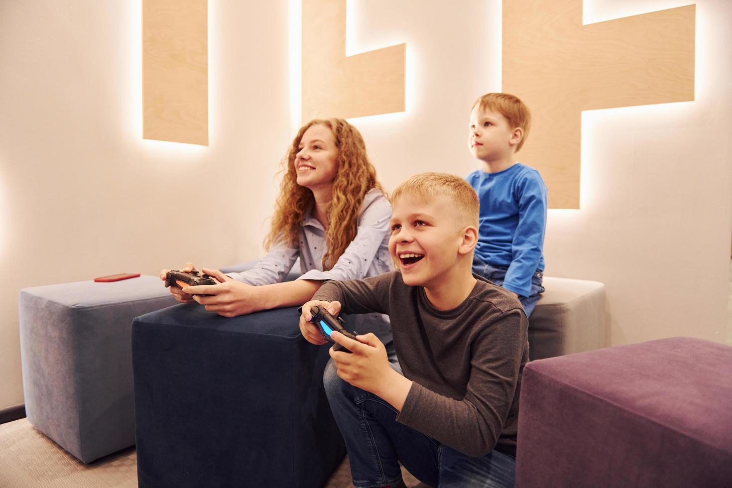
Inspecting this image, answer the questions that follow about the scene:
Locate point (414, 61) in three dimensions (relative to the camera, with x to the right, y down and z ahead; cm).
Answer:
(26, -98, 249)

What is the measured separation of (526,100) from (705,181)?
79 cm

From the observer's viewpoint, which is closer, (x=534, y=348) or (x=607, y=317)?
(x=534, y=348)

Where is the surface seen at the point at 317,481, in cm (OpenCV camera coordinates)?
(-12, 59, 116)

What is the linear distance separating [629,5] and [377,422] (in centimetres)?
192

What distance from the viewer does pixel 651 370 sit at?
2.55ft

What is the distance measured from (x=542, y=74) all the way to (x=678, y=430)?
1840 mm

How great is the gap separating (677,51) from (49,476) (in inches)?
102

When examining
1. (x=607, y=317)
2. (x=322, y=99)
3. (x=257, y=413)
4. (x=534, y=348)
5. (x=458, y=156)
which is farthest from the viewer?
(x=322, y=99)

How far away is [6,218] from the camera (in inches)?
68.3

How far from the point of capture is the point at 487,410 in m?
0.82

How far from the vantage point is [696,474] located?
1.95ft

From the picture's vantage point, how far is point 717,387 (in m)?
0.71

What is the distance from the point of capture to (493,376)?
2.74 ft

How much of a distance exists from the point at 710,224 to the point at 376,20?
1.92m

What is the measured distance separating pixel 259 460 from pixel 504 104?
144 centimetres

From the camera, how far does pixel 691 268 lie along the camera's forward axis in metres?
1.84

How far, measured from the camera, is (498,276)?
1.64m

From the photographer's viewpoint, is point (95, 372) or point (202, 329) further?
point (95, 372)

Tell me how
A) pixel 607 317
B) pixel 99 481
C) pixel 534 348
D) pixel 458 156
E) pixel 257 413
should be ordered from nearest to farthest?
pixel 257 413 → pixel 99 481 → pixel 534 348 → pixel 607 317 → pixel 458 156

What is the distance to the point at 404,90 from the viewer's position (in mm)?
2525

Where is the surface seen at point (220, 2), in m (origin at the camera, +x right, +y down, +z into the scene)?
(-0.79, -1.31, 2.53)

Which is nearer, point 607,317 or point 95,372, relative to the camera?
point 95,372
